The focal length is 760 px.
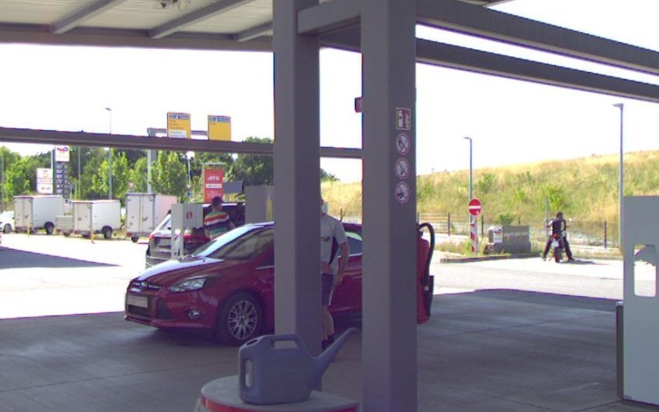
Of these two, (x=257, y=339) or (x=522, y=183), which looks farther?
(x=522, y=183)

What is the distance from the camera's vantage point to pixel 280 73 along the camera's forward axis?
431 cm

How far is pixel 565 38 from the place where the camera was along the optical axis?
4.83 m

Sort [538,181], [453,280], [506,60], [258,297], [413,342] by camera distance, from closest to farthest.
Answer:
[506,60] < [258,297] < [413,342] < [453,280] < [538,181]

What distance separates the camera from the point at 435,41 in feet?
16.7

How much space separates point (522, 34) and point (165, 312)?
539 cm

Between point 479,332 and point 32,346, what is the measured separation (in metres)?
5.73

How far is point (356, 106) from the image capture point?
15247 millimetres

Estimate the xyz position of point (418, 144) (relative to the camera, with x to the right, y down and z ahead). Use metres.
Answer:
(0.42, -0.29, 3.85)

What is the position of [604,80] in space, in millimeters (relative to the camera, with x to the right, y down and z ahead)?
(2211, -986, 6590)

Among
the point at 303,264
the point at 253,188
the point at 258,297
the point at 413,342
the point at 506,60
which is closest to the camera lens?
the point at 303,264

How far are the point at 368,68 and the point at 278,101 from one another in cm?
72

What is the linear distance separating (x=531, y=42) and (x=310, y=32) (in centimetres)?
141

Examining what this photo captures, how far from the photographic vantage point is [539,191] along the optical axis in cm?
5753

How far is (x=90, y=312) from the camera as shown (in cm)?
1120

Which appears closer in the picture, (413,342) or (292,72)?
(292,72)

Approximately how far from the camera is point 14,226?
46.2m

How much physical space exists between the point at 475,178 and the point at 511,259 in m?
40.4

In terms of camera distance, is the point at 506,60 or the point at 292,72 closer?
the point at 292,72

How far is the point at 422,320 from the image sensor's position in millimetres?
11480

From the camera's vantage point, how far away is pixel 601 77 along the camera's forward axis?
650cm

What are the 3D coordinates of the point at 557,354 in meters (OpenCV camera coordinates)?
(2.51, 1.60, 8.94)

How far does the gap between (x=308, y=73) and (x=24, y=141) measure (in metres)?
7.21
